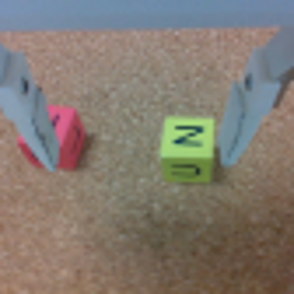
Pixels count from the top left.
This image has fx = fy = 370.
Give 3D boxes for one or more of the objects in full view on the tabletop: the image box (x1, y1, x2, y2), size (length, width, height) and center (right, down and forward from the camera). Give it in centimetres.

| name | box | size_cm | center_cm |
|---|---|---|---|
| yellow-green letter cube | [161, 116, 214, 182] | [3.7, 3.5, 3.4] | [2.9, 0.3, 26.4] |

